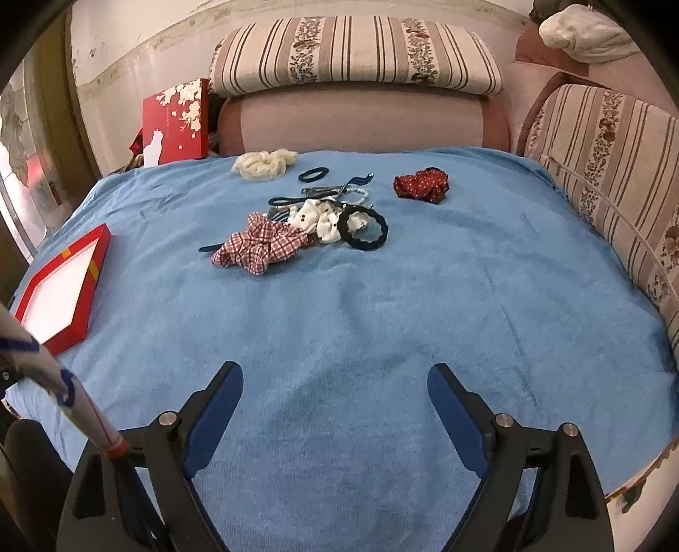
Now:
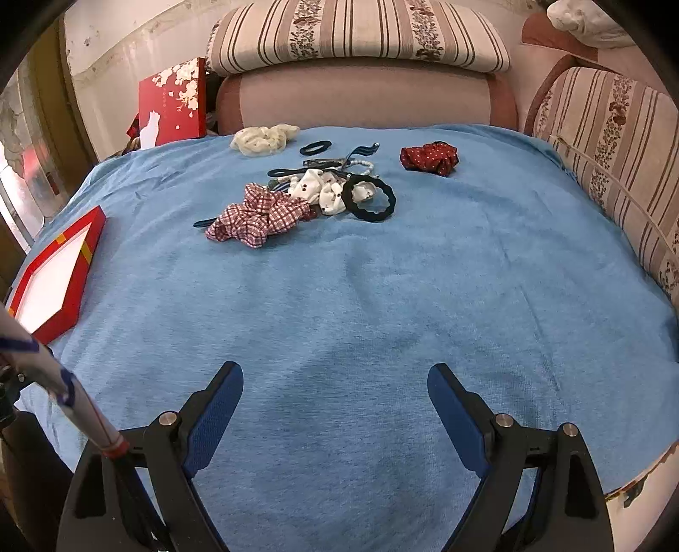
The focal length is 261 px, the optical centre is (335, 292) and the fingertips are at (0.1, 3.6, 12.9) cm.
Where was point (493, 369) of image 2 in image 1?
[473, 387]
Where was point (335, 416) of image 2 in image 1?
[329, 428]
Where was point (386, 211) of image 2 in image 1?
[378, 240]
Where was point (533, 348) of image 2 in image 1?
[512, 366]
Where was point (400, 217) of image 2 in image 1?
[391, 245]
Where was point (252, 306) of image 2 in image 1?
[255, 330]
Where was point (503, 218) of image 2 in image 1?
[490, 243]
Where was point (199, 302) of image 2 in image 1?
[205, 325]
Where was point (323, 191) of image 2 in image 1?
[320, 221]
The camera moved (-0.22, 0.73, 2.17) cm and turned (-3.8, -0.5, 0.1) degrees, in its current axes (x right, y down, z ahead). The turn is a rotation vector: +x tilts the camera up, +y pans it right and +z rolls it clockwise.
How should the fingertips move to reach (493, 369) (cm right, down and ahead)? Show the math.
In image 1: (473, 387)
Lens distortion: too large to triangulate
Depth by eye: about 14.7 cm
Right of the camera: about 10.7 cm
Down from the camera: about 5.2 cm
Offset = (right, down, depth) - fingertips = (10.7, 5.2, 14.7) - (0.1, 3.6, 12.9) = (10.6, 1.6, 1.8) cm
Would the fingertips close on that exact spot? no
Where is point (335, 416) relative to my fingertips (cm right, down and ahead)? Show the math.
In image 1: (329, 428)
Lens distortion: too large to triangulate
Depth by eye: about 14.1 cm
Right of the camera: about 0.0 cm
Down from the camera: about 7.3 cm
Offset = (right, down, depth) - fingertips = (0.0, 7.3, 14.1) - (0.1, 3.6, 12.9) = (-0.1, 3.7, 1.2) cm
Would the fingertips close on that exact spot? no
